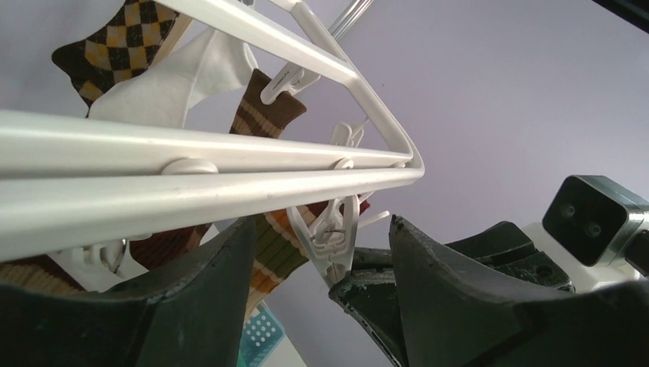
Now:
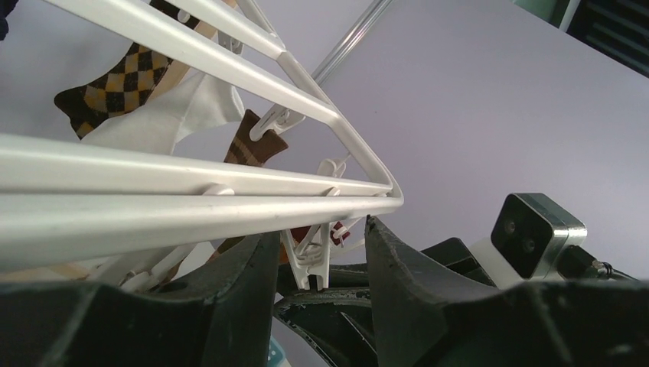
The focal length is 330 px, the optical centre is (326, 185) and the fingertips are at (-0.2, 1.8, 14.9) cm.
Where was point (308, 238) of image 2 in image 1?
[326, 222]
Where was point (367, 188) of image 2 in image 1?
[383, 158]
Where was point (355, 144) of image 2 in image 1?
[374, 106]
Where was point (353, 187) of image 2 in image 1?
[366, 158]
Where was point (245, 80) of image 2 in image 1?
[251, 33]
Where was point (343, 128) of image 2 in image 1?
[361, 88]
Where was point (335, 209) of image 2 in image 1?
[344, 184]
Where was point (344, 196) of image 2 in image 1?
[356, 168]
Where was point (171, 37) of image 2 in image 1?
out of view
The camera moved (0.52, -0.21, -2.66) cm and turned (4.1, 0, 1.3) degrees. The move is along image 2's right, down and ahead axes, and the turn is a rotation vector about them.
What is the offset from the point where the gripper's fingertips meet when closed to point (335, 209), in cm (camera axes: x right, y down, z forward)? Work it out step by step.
Match in image 1: (344, 184)
Lens distortion: small
With the camera's turn undone = (344, 184) rotated by (-4.1, 0, -1.3) degrees = (344, 207)
Shift in x = 344 − 335 = 9 px, too small to triangulate
Depth ≈ 15.0 cm
Right of the camera = (x − centre x) × depth ÷ focal length = (335 − 326) × 15.0 ÷ 330 = 0.4 cm
Down from the camera = (y − centre y) × depth ÷ focal length = (209 − 185) × 15.0 ÷ 330 = 1.1 cm
From the fingertips = (right, down, depth) − fingertips = (0.4, 1.1, 15.0) − (-0.2, 1.8, 14.9) = (0.6, -0.7, 0.1) cm
If I closed now, would that point be between the fingertips? maybe
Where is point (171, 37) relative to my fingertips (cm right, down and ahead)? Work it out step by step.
Match in image 1: out of view, so can't triangulate
Depth ≈ 13.0 cm
Right of the camera = (x − centre x) × depth ÷ focal length = (171 − 326) × 13.0 ÷ 330 = -6.1 cm
Down from the camera = (y − centre y) × depth ÷ focal length = (37 − 185) × 13.0 ÷ 330 = -5.8 cm
From the fingertips = (right, down, depth) − fingertips = (-6.1, -5.8, 13.0) − (-0.2, 1.8, 14.9) = (-5.9, -7.6, -1.9) cm
If I closed now, would that point be between the fingertips? no
